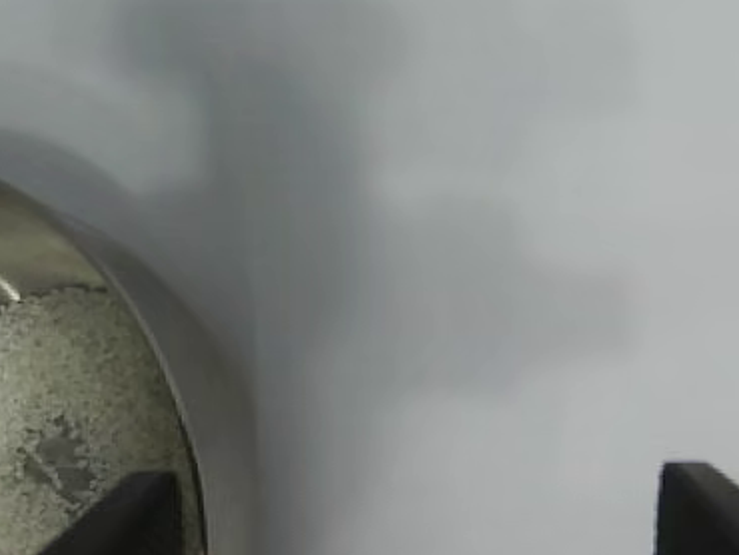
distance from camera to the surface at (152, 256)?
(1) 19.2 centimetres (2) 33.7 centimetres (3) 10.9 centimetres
(2)
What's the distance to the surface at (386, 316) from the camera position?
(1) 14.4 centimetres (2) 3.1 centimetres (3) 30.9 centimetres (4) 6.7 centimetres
(3)
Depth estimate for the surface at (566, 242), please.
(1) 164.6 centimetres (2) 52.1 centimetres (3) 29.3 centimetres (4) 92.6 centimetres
(3)
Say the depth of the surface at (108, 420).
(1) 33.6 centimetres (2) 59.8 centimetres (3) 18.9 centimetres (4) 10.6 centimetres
(1)
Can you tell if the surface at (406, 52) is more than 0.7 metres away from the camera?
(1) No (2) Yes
(1)
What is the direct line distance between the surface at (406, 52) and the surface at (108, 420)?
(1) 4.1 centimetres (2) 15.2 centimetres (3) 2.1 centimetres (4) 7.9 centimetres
(2)
